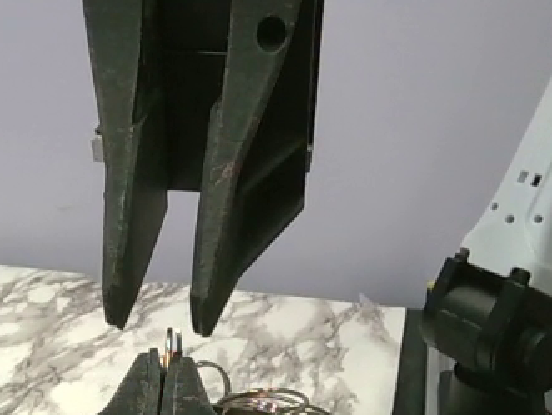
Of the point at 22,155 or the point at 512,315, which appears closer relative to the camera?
the point at 512,315

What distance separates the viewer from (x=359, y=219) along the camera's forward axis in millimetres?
799

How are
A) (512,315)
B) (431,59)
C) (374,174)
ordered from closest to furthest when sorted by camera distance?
(512,315) < (431,59) < (374,174)

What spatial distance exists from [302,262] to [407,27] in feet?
0.959

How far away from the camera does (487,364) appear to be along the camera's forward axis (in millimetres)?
440

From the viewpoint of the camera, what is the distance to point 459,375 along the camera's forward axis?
1.629ft

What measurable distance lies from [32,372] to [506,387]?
424mm

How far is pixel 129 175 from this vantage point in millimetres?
171

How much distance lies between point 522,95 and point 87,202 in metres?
0.537

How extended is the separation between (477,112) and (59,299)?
52.0 centimetres

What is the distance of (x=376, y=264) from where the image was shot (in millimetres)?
812

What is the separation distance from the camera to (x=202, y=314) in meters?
0.163

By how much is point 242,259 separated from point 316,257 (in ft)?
2.093

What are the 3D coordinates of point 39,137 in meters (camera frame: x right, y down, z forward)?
(-0.316, -0.094, 0.856)

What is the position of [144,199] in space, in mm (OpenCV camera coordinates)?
(-38, -2, 187)

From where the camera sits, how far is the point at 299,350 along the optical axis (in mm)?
660

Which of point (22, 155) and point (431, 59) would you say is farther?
point (22, 155)

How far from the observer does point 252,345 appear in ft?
2.185

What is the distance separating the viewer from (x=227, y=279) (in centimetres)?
17.0

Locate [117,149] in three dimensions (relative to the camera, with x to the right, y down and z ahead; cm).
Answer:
(-4.2, -1.5, 17.4)

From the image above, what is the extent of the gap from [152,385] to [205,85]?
0.119 metres

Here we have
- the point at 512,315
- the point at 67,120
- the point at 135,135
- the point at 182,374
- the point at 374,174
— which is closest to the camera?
the point at 182,374
